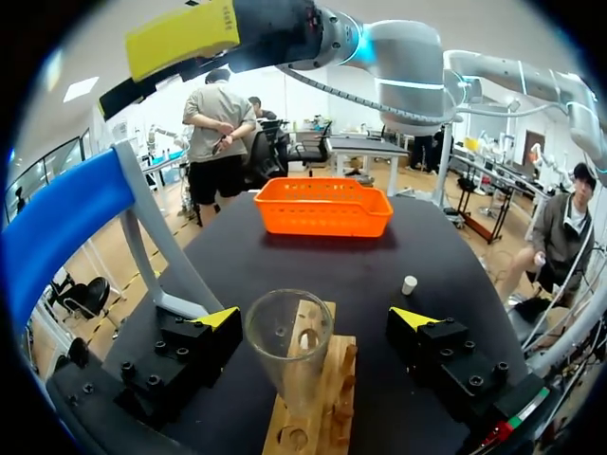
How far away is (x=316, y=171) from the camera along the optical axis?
3384 millimetres

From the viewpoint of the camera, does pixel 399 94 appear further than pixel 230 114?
No

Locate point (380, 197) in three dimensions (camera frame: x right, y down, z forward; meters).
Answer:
(0.171, -0.101, 0.484)

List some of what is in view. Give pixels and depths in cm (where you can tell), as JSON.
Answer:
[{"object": "wooden rack", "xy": [313, 417]}, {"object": "stopper", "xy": [408, 282], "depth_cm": 28.8}, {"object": "orange basket", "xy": [324, 208], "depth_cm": 38.9}]

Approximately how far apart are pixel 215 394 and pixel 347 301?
23.5cm

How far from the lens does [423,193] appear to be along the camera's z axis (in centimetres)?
230.5

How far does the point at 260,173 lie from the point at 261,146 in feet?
0.792

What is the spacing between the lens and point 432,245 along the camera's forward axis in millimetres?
404

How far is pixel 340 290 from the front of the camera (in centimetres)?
31.7

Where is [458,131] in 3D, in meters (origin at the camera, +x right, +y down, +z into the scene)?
(3.898, -2.857, 3.792)

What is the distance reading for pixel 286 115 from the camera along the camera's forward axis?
435.2 centimetres

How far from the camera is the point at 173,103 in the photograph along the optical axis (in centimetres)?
340.1

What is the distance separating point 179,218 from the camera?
2246 mm

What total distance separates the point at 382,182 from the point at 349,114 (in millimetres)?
2437

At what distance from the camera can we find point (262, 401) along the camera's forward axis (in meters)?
0.170

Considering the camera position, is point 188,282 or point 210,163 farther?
point 210,163

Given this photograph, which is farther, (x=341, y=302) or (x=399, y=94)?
(x=341, y=302)

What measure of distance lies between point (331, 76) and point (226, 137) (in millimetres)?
4239
